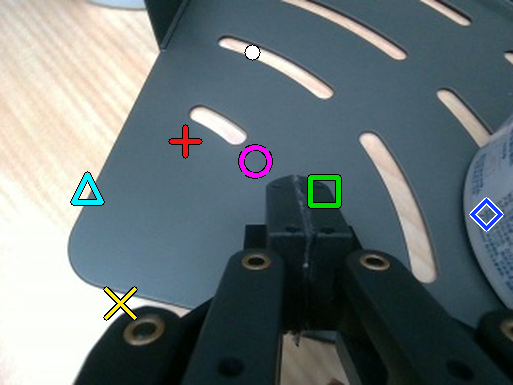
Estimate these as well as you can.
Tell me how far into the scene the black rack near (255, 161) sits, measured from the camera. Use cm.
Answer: 12.6 cm
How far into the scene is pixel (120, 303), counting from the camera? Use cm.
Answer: 10.5 cm
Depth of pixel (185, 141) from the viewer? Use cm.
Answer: 13.0 cm
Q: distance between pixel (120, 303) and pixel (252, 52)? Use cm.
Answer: 11.2 cm
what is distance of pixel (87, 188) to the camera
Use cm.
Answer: 12.3 cm
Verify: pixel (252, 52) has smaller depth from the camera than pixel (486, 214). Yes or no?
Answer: no
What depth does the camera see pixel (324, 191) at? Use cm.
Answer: 9.5 cm
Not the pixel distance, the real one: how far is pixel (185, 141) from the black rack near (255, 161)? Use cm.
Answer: 2.8 cm
